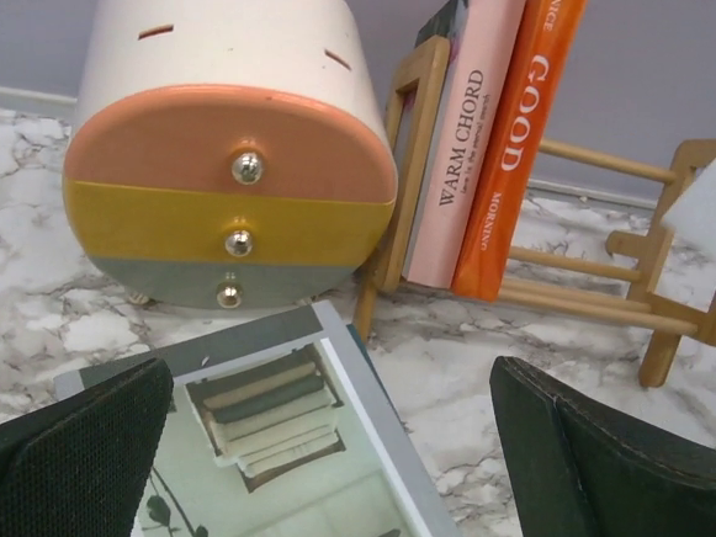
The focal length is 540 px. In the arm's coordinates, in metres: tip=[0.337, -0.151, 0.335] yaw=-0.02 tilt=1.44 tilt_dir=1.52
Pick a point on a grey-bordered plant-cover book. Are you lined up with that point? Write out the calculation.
Grey-bordered plant-cover book: pixel (291, 504)
Where the gripper would land, going straight down: (265, 484)
Gap right in the image ≈ 0.013 m
Gap up in the image ≈ -0.009 m
Image right, in the arm's axes = (cos(yaw), sin(yaw)) = (cos(-0.02), sin(-0.02)) = (1.000, -0.020)
Image up, in the arm's axes = (-sin(yaw), cos(yaw)) = (0.020, 1.000)
Move = gap right · image right + gap up · image up = 0.013 · (1.000, -0.020) + (-0.009) · (0.020, 1.000) = (0.013, -0.009) m
Goal = tip + move = (0.337, -0.151) + (0.013, -0.009) = (0.350, -0.160) m
Distance to move = √(0.013² + (-0.009)²) = 0.016 m
Lined up (within 0.02 m)? 0.016 < 0.02, so yes
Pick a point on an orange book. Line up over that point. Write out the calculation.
Orange book: pixel (502, 184)
Where the gripper would land, going straight down: (265, 484)
Gap right in the image ≈ 0.154 m
Gap up in the image ≈ 0.220 m
Image right, in the arm's axes = (cos(yaw), sin(yaw)) = (cos(-0.02), sin(-0.02)) = (1.000, -0.020)
Image up, in the arm's axes = (-sin(yaw), cos(yaw)) = (0.020, 1.000)
Move = gap right · image right + gap up · image up = 0.154 · (1.000, -0.020) + 0.220 · (0.020, 1.000) = (0.158, 0.217) m
Goal = tip + move = (0.337, -0.151) + (0.158, 0.217) = (0.495, 0.066) m
Distance to move = √(0.158² + 0.217²) = 0.268 m
Lined up to begin with (within 0.02 m)? 0.268 ≥ 0.02, so no
